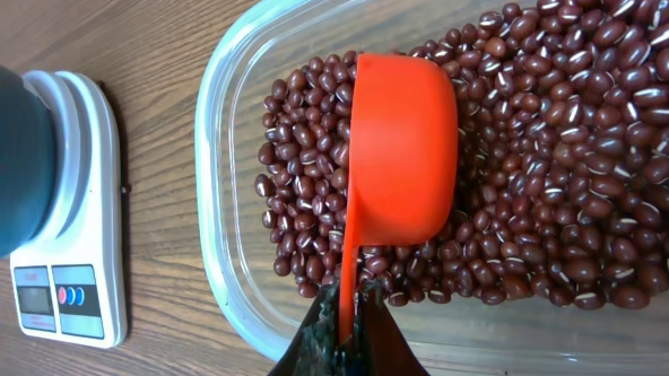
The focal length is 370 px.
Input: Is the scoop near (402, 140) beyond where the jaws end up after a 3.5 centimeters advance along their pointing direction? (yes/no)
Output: No.
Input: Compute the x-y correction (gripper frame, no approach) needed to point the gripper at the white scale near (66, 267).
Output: 22.7 centimeters left and 11.3 centimeters down.
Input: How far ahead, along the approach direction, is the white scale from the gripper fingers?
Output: 15.1 centimeters.
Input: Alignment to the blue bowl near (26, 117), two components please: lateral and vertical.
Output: 21.8 centimeters left and 0.4 centimeters up.
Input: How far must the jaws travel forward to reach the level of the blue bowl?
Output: 15.8 centimeters.
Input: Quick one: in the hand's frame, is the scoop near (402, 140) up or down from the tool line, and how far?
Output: 3.9 centimeters up.
